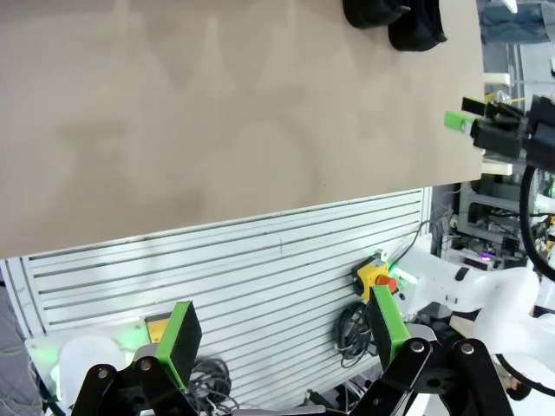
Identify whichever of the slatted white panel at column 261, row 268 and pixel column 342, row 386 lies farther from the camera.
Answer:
Pixel column 342, row 386 is the farther one.
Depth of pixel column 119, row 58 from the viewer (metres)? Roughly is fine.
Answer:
0.30 m or so.
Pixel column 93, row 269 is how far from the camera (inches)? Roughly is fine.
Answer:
It's roughly 18 in from the lens.
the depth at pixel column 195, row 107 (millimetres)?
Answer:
That's 357 mm.
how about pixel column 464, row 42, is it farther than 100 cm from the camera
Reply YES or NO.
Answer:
NO.
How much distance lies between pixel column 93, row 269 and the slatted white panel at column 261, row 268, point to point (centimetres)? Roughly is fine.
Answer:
Estimated: 32 cm.
